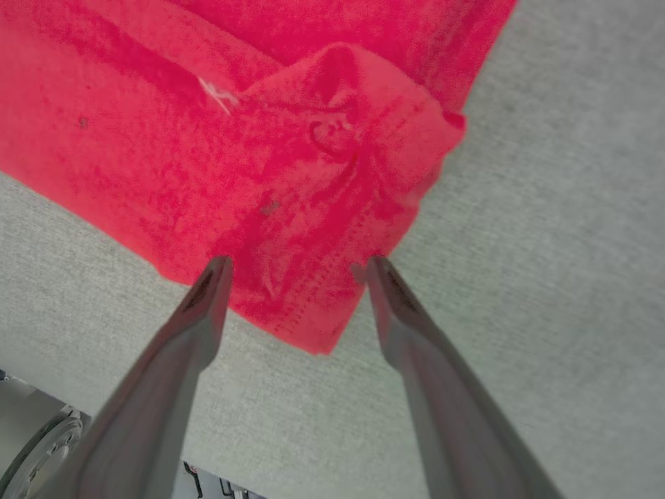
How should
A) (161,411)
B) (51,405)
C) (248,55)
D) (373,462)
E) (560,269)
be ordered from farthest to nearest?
(51,405), (373,462), (560,269), (248,55), (161,411)

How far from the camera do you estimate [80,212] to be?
0.404ft

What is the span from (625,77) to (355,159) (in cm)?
8.9

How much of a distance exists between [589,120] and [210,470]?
229 millimetres

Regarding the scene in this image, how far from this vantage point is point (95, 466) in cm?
4.9

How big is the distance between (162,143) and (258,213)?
0.140ft

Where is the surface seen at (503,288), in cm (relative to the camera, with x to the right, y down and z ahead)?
(6.2, 1.4, 13.1)

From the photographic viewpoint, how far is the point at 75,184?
0.392 feet

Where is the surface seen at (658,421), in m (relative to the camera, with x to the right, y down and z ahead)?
(0.136, 0.072, 0.149)

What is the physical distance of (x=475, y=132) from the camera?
11.5 cm

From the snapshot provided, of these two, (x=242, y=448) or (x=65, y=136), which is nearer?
(x=65, y=136)

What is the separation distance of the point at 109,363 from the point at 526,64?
210 millimetres

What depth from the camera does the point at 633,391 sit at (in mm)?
145

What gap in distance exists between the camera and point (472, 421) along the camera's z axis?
0.064 metres

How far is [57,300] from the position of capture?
142 mm

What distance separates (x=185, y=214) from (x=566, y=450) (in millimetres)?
189

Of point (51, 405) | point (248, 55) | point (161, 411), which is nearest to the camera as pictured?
point (161, 411)

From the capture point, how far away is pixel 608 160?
118mm

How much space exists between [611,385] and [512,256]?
0.237 feet

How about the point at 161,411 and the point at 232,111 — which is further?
the point at 232,111

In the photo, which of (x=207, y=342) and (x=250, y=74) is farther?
(x=250, y=74)

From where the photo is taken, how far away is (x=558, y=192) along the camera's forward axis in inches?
4.77

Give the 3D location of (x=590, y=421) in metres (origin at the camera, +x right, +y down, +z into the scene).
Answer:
(0.107, 0.072, 0.149)
